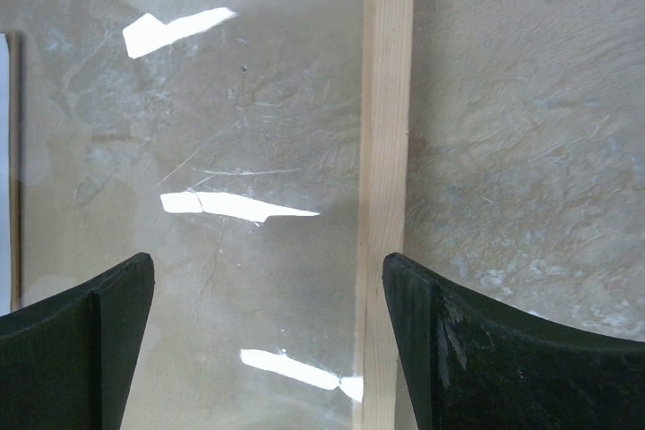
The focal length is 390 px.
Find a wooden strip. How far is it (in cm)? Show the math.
Position in the image: (374, 327)
Edges: (359, 214), (404, 215)
Apparent size = sqrt((404 - 359)**2 + (215 - 214)**2) = 45 px
Actual size ~ 2.0 cm
Depth = focal length * actual size / apparent size = 390 * 2.0 / 45 = 17.3 cm
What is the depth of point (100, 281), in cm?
11.0
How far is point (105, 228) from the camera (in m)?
0.232
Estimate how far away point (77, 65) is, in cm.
22.4
